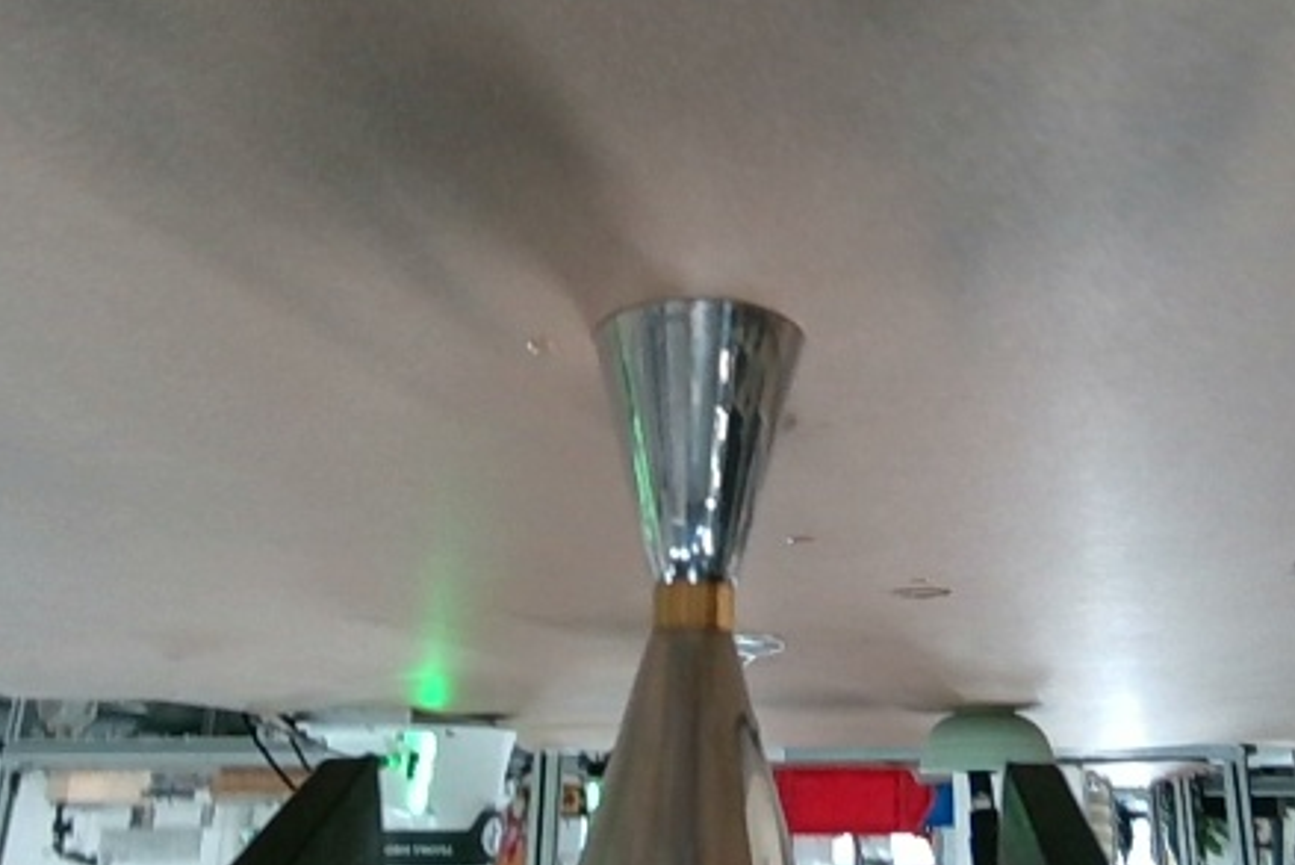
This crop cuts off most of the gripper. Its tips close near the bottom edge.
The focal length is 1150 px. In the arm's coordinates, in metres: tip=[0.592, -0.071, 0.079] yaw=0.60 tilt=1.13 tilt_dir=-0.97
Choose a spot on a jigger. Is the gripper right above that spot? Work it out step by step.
Jigger: pixel (697, 662)
Spot straight below the gripper: (689, 837)
Gap right in the image ≈ -0.001 m
Gap up in the image ≈ -0.022 m, after correcting for the viewing angle (in raw pixels, the point is above the landing spot)
Image right, in the arm's axes = (cos(yaw), sin(yaw)) = (cos(0.60), sin(0.60)) = (0.825, 0.565)
Image up, in the arm's axes = (-sin(yaw), cos(yaw)) = (-0.565, 0.825)
Move = gap right × image right + gap up × image up = -0.001 × (0.825, 0.565) + (-0.022) × (-0.565, 0.825) = (0.012, -0.019) m
Goal = tip + move = (0.592, -0.071) + (0.012, -0.019) = (0.604, -0.090) m
Distance to move = √(0.012² + (-0.019)²) = 0.022 m
Lined up (within 0.02 m)? 0.022 ≥ 0.02, so no
